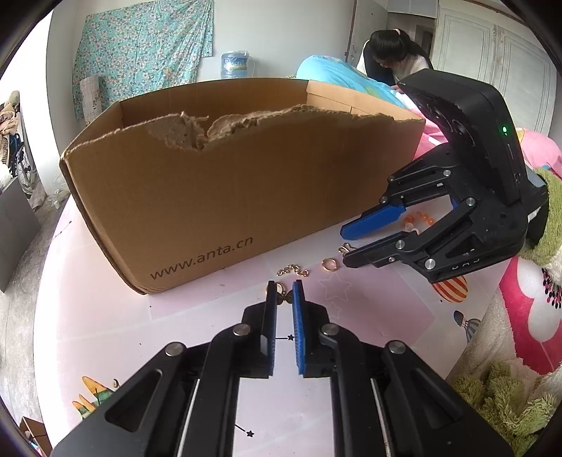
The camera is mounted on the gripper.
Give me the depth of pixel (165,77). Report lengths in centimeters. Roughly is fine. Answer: 136
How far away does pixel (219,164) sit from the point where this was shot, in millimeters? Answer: 101
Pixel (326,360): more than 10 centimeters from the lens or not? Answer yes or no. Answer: no
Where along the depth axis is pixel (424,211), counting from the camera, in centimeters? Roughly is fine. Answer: 24
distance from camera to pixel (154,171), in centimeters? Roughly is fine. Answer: 8
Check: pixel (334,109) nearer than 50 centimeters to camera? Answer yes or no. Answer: yes
